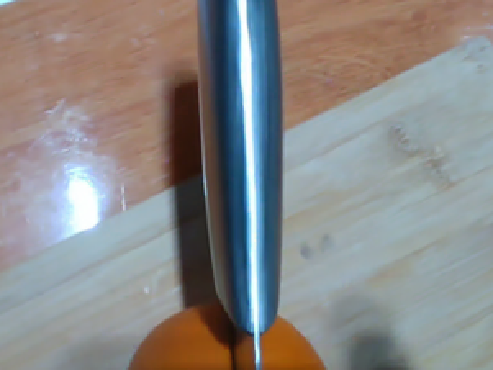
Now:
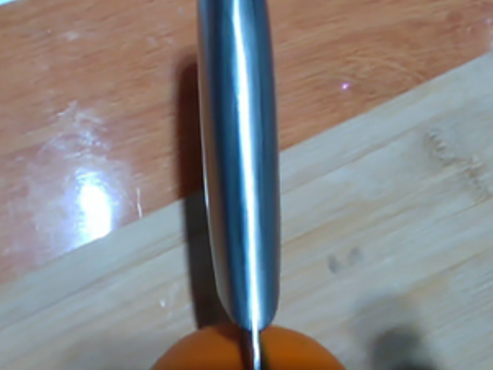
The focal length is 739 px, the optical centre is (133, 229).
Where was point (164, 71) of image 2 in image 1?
[147, 70]
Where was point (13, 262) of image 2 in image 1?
[6, 253]
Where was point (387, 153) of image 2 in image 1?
[356, 145]
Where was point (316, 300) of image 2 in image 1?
[291, 284]
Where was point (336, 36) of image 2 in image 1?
[308, 36]
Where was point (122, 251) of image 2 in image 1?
[108, 241]
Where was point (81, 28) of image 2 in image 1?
[67, 31]
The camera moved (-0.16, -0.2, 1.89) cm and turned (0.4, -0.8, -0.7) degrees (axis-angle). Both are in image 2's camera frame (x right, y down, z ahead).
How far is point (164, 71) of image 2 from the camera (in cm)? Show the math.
In image 1: (147, 70)
Lens distortion: small
Corrected for the turn = (147, 70) rotated by (-0.4, 0.8, 0.7) degrees = (159, 76)
Shift in x = 159 - 164 = -5 px, too small to triangulate
Estimated depth ~ 32.5 cm
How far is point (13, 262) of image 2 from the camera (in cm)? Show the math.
In image 1: (6, 253)
Lens distortion: small
Corrected for the turn = (6, 253) rotated by (-0.4, 0.8, 0.7) degrees = (16, 257)
Shift in y = 257 - 262 = -5 px, too small to triangulate
Estimated depth ~ 31.3 cm
